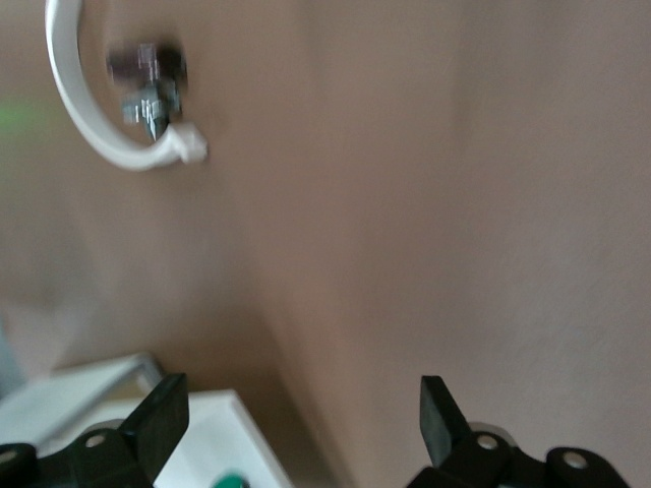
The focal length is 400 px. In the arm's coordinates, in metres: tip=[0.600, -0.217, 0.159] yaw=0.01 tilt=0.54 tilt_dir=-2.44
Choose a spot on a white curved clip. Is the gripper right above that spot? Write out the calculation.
White curved clip: pixel (181, 141)
Spot straight below the gripper: (404, 249)
Gap right in the picture: about -0.189 m
Gap up in the picture: about 0.073 m
Picture right, in the arm's axes = (cos(yaw), sin(yaw)) = (cos(0.01), sin(0.01)) = (1.000, 0.010)
Picture up, in the arm's axes = (-sin(yaw), cos(yaw)) = (-0.010, 1.000)
Move = gap right * picture right + gap up * picture up = -0.189 * (1.000, 0.010) + 0.073 * (-0.010, 1.000) = (-0.190, 0.071) m
Target = tip + move = (0.600, -0.217) + (-0.190, 0.071) = (0.410, -0.146) m
Length of the move = sqrt((-0.190)^2 + 0.071^2) = 0.203 m
Lined up (within 0.02 m)? 0.203 >= 0.02, so no
